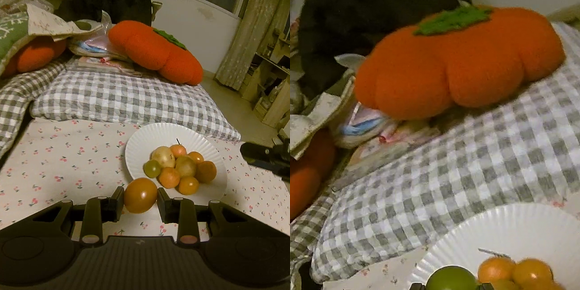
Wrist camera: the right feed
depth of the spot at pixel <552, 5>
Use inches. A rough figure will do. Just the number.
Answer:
77
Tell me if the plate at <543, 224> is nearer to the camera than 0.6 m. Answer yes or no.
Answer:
Yes.
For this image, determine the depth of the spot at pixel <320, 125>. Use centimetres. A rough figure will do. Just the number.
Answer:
63
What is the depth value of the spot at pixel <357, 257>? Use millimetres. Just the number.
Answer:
475
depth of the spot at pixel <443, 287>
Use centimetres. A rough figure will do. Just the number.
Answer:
13
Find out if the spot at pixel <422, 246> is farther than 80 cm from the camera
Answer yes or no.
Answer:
No.
